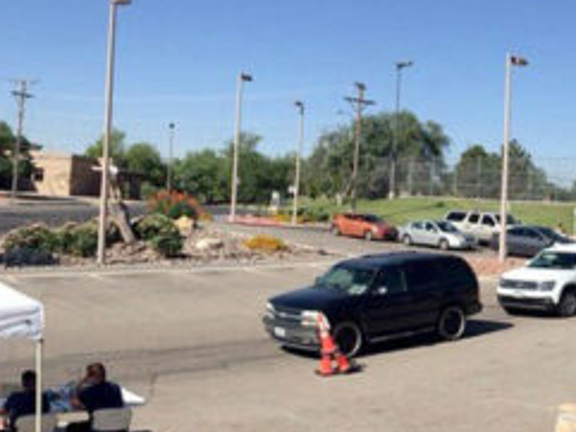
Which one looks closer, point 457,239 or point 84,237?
point 84,237

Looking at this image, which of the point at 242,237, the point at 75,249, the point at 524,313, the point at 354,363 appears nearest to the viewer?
the point at 354,363

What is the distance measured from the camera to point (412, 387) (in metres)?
17.2

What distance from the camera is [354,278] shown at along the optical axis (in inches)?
831

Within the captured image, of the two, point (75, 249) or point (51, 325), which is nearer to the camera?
point (51, 325)

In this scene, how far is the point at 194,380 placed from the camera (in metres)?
17.5

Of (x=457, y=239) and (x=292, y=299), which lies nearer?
(x=292, y=299)

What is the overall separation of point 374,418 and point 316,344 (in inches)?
183

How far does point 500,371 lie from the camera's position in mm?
18870

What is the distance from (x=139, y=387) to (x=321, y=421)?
11.2 ft

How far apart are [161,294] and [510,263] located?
1597 centimetres

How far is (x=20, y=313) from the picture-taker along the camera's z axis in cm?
999

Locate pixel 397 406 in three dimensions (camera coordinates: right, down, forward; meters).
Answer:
(1.55, 2.72, 15.73)

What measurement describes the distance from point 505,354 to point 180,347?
19.7 ft

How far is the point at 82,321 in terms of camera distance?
2326 centimetres

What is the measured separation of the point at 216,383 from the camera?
56.8 feet

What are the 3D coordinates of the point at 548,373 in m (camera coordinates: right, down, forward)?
(4.26, 2.62, 18.64)

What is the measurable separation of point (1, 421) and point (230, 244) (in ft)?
96.1

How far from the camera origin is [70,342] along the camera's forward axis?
20.8 metres

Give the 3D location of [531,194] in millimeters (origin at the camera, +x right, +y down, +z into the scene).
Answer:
(16484, -1339, 78248)

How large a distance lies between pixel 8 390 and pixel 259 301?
15.2 meters

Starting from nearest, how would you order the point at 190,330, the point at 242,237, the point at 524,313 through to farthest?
the point at 190,330 < the point at 524,313 < the point at 242,237

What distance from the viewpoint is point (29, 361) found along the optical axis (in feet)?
61.5
